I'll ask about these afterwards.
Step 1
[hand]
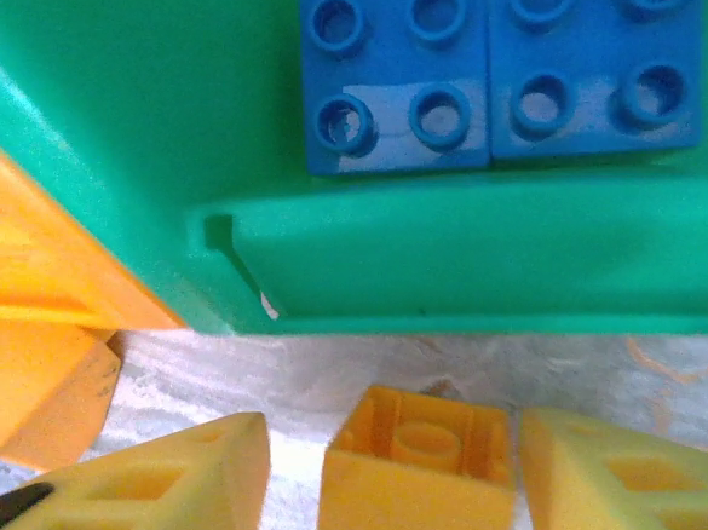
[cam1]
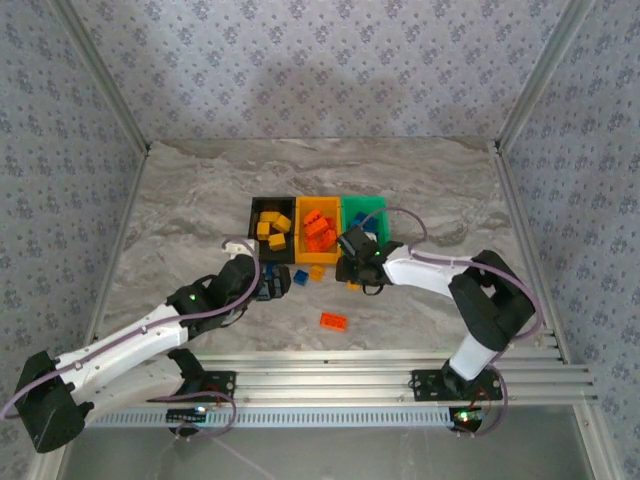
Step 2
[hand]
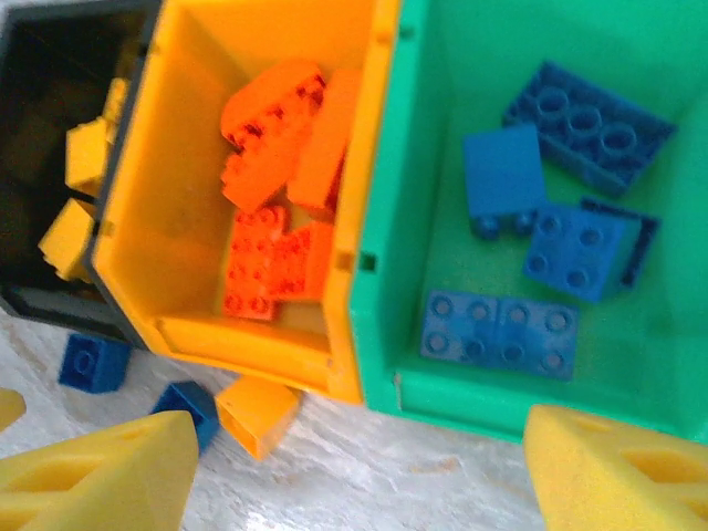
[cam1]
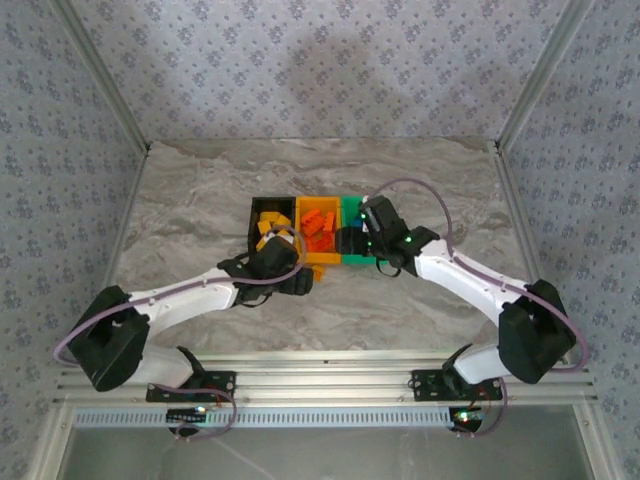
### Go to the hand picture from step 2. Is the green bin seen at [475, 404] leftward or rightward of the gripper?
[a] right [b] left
[a] right

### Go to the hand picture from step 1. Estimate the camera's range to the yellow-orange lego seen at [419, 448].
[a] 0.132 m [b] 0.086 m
[b] 0.086 m

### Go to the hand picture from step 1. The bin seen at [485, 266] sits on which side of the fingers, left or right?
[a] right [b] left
[a] right

